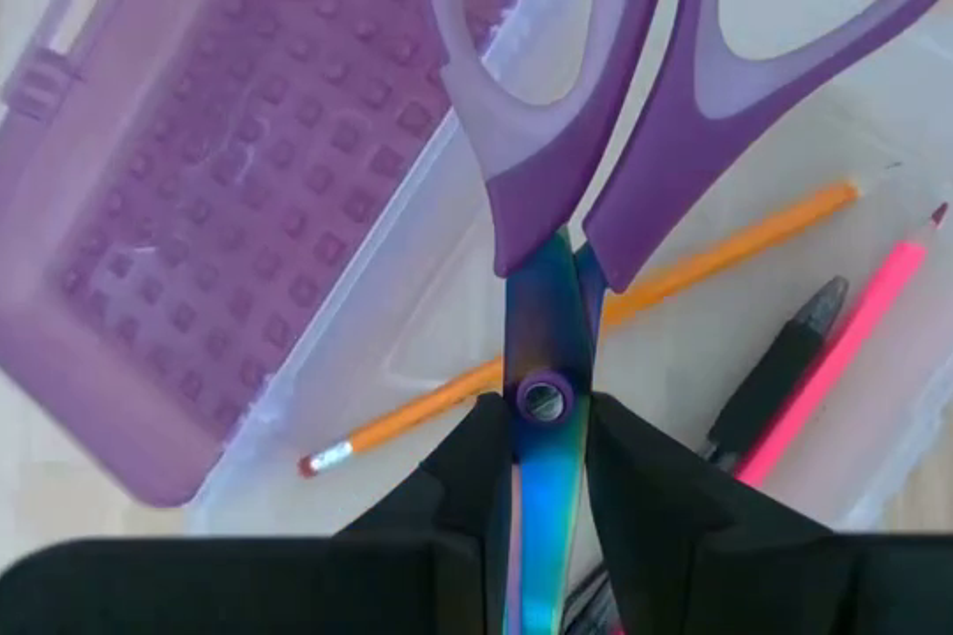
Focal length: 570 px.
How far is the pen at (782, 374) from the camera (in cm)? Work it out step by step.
Real size ≈ 1.1 cm
Edges: (761, 359), (797, 385)
Apparent size = √((797 − 761)² + (385 − 359)²) = 44 px
Depth = focal length × real size ÷ apparent size = 570 × 1.1 ÷ 44 = 14.2 cm
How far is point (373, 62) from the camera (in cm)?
18.1
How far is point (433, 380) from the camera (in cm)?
18.0
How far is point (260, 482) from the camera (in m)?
0.190
